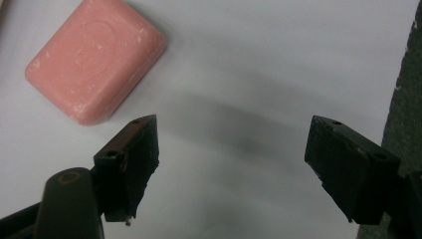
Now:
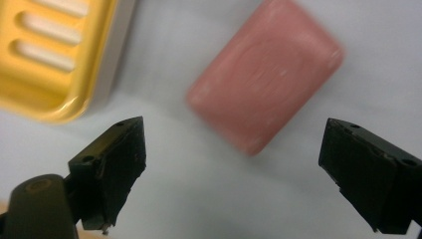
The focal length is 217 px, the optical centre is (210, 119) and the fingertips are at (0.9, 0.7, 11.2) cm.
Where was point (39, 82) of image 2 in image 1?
out of view
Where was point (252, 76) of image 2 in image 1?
[75, 51]
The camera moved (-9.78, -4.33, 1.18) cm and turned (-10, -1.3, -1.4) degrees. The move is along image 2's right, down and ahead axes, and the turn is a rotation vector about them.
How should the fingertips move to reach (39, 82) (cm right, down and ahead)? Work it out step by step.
In image 1: out of view, so can't triangulate
Depth by eye: about 13.3 cm
Right of the camera = (x - centre x) * depth / focal length = (39 - 210) * 13.3 / 217 = -10.5 cm
Down from the camera = (y - centre y) * depth / focal length = (82 - 119) * 13.3 / 217 = -2.3 cm
Offset = (right, down, depth) - fingertips = (-10.5, -2.3, 13.3) - (0.9, 0.7, 11.2) = (-11.4, -3.0, 2.1) cm
Between the fingers? no
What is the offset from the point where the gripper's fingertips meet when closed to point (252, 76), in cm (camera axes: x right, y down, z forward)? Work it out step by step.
In image 1: (75, 51)
Lens distortion: small
With the camera's turn undone = (75, 51) rotated by (10, 1.3, 1.4) degrees = (74, 4)
Parallax in x = 74 - 252 = -178 px
Pixels from centre = 74 - 210 = -136 px
Depth = (focal length * move right - pixels from centre * move ahead) / parallax = (217 * (-9.78) - (-136) * 1.18) / (-178) = (-2122.26 - (-160.48)) / (-178) = -1961.78 / (-178) = 11.0 cm
Right of the camera = (x - centre x) * depth / focal length = (252 - 210) * 11.0 / 217 = 2.1 cm
Down from the camera = (y - centre y) * depth / focal length = (76 - 119) * 11.0 / 217 = -2.2 cm
Offset = (right, down, depth) - fingertips = (2.1, -2.2, 11.0) - (0.9, 0.7, 11.2) = (1.2, -2.9, -0.2) cm
Between the fingers? no
